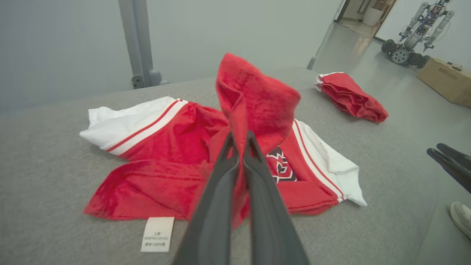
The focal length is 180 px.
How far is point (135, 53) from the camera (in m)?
0.56
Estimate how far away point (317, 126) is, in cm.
35.0
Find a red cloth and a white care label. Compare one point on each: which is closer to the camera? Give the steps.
Red cloth: pixel (352, 100), depth ≈ 38.0 cm
White care label: pixel (159, 225), depth ≈ 16.8 cm
Compare the depths: 16.8 < 38.0
Closer to the camera: white care label
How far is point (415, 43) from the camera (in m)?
2.47
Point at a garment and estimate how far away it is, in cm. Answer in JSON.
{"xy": [166, 133], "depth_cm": 21.8}
